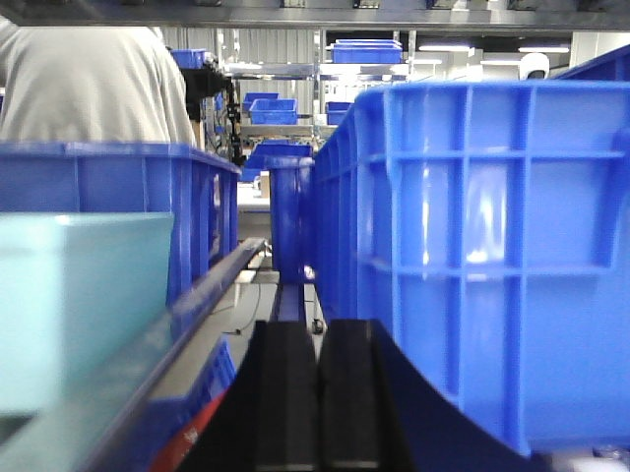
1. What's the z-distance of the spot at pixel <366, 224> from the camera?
Roughly 10.4 in.
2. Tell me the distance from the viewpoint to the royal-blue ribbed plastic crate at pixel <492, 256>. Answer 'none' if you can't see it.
Roughly 9.2 in.
